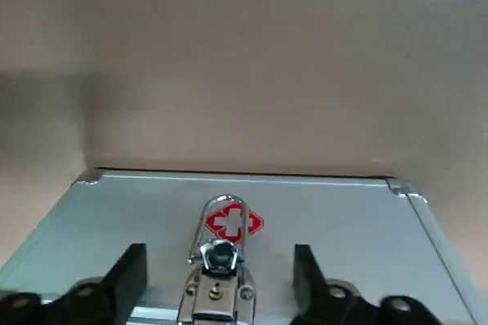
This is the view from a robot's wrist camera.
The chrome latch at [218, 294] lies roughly 2.2 cm from the fingertips.
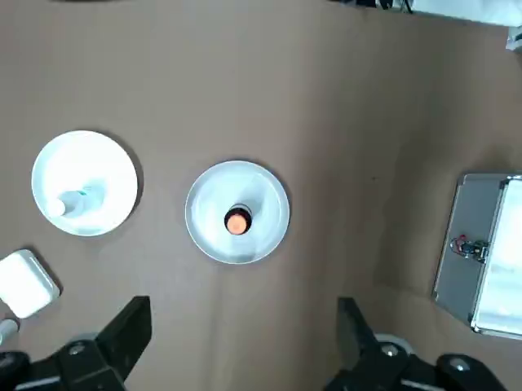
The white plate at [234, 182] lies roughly 42.0 cm from the fingertips.
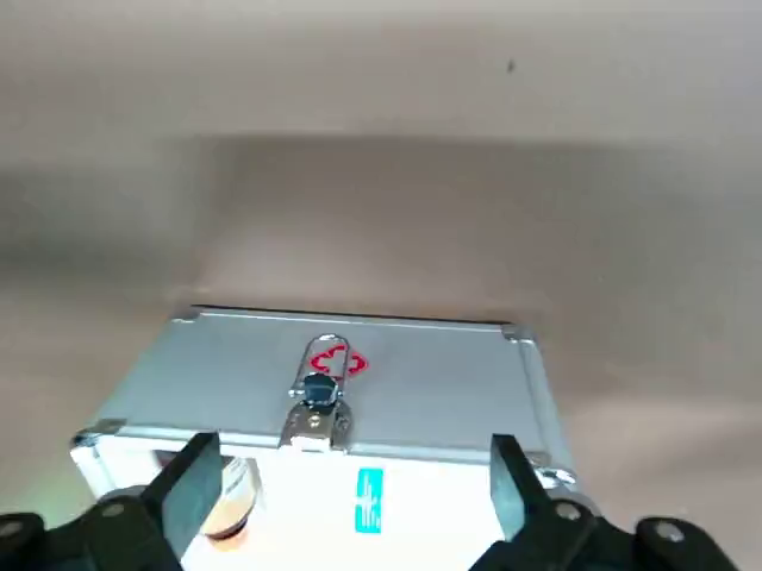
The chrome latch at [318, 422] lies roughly 7.1 cm from the fingertips.
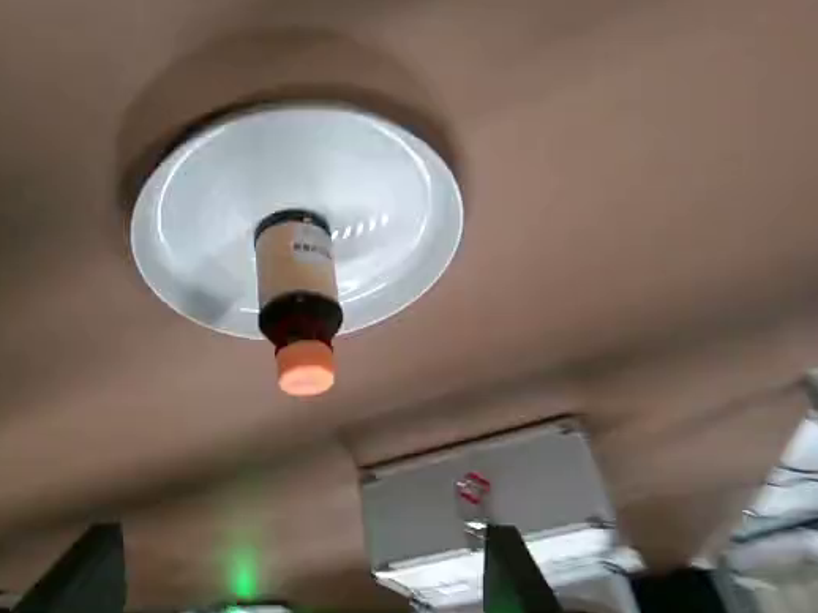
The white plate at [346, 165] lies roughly 21.3 cm from the fingertips.
